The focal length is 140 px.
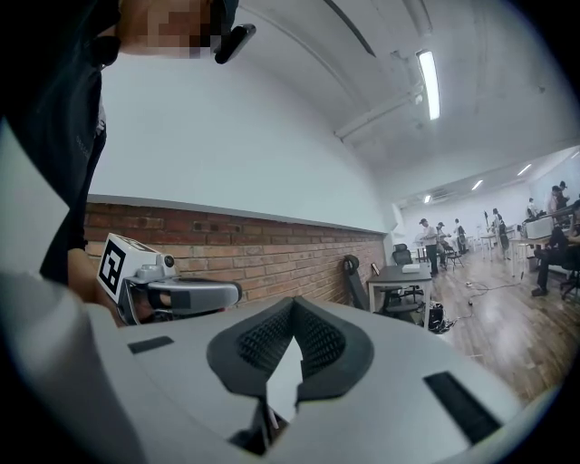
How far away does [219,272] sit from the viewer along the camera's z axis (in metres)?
0.590

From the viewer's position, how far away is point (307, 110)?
51.81 inches

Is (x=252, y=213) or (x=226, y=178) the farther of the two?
(x=252, y=213)

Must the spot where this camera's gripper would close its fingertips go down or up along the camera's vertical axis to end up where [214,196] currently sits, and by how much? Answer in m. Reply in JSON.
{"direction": "up", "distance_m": 0.192}

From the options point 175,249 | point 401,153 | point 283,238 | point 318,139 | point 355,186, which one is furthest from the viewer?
point 401,153

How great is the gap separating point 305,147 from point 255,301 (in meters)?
1.198

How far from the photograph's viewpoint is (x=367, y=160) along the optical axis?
268.9 cm

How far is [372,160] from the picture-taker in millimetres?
2685

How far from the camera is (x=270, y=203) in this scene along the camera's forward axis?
2.292 feet

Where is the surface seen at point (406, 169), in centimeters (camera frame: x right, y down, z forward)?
(250.3, -132.9, 233.4)

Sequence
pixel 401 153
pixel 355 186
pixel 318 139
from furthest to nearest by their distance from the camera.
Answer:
1. pixel 401 153
2. pixel 355 186
3. pixel 318 139

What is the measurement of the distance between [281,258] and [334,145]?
1571 millimetres

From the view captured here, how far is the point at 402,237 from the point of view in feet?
13.517

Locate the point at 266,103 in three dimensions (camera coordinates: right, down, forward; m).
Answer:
(-0.193, -1.000, 0.855)

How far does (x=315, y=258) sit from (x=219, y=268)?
703 millimetres

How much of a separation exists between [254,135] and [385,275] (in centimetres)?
222.0

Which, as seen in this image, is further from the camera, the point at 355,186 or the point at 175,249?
the point at 355,186

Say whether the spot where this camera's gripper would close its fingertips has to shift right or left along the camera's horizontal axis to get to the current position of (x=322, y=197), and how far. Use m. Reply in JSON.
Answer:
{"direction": "right", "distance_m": 0.249}

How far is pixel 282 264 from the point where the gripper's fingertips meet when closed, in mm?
751

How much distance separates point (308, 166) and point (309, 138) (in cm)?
38.5

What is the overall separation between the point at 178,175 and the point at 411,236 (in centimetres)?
585.3

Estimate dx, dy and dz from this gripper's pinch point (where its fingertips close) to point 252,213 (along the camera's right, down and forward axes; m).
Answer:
(-0.179, -0.133, 0.536)

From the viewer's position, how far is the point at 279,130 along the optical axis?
88.3 cm

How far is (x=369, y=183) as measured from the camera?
7.548 ft

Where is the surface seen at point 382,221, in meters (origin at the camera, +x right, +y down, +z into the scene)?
(1.807, -0.167, 2.427)

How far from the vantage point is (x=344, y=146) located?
1853mm

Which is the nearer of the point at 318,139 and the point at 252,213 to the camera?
the point at 252,213
